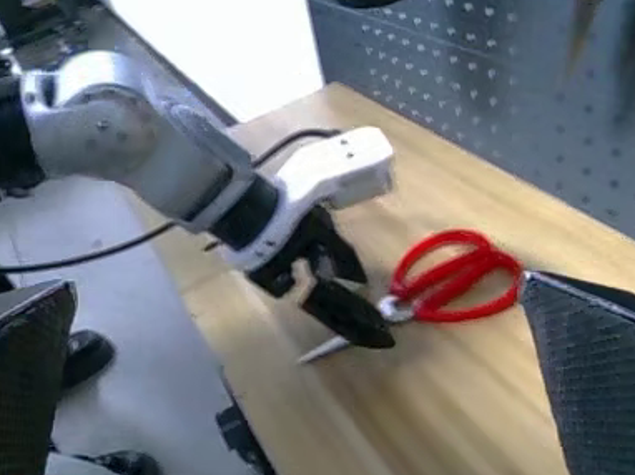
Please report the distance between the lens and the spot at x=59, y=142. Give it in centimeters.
33.5 centimeters

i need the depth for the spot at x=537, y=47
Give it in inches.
18.5 inches

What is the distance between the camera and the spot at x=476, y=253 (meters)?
0.476 meters

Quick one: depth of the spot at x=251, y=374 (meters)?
0.439 meters

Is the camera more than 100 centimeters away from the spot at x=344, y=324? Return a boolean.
false

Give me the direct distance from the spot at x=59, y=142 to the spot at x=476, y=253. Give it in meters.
0.291 meters

